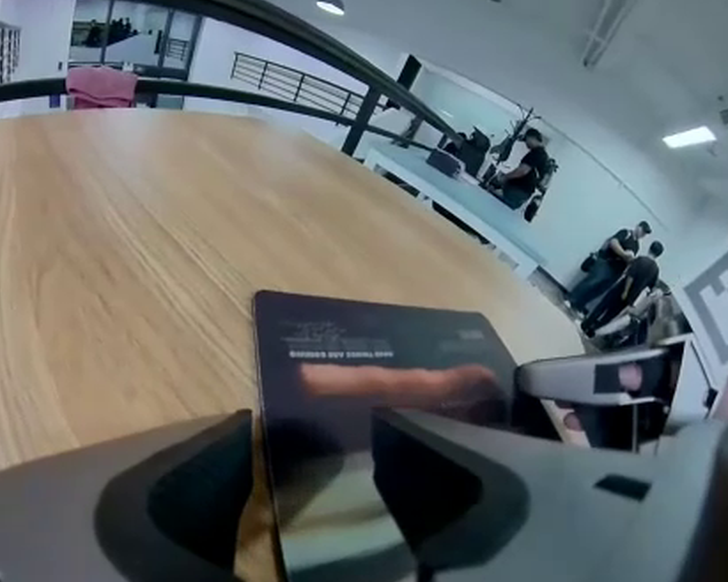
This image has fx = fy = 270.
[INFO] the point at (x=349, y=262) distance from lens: 22.9 cm
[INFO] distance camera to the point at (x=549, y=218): 415.9 cm
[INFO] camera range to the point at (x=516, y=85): 346.6 cm
